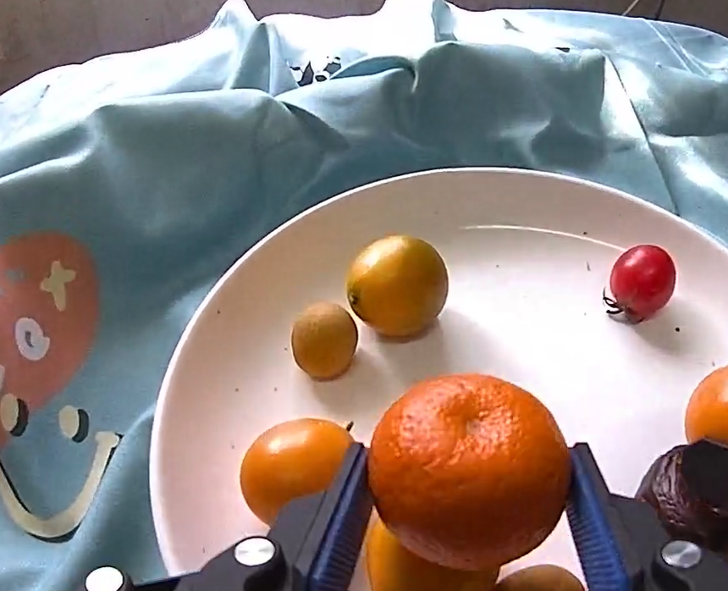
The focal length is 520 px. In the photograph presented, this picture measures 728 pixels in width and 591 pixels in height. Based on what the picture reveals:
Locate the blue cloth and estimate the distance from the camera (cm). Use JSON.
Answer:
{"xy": [43, 225], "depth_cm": 20.7}

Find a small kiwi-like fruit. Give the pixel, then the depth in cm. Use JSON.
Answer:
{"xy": [324, 339], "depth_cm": 19.1}

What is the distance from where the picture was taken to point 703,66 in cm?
38.9

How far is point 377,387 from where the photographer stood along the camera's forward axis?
197 mm

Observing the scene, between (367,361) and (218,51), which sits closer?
(367,361)

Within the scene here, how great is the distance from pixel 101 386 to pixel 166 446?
0.244ft

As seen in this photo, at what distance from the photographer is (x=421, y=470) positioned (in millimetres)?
98

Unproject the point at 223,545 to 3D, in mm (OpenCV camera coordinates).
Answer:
(-46, 75, 143)

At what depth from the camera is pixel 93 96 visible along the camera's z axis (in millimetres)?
392

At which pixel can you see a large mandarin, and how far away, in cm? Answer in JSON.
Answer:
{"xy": [468, 471], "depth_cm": 9.5}

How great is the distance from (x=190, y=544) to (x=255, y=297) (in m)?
0.099

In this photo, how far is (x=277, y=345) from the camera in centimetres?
20.2

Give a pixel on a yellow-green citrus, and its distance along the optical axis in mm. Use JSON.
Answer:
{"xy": [396, 284], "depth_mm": 192}

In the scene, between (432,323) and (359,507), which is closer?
(359,507)

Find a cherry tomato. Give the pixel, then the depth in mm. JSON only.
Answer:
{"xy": [642, 283], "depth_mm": 196}

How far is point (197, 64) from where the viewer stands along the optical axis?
0.390m

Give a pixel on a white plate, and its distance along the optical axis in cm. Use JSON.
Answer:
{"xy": [720, 310], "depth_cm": 19.6}

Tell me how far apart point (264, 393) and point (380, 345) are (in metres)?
0.051

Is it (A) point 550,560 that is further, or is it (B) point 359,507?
(A) point 550,560

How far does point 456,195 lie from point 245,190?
10.5cm

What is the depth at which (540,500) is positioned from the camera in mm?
95

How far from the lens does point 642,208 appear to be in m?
0.222

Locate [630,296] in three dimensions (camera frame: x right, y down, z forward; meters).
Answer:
(0.112, 0.000, 0.200)
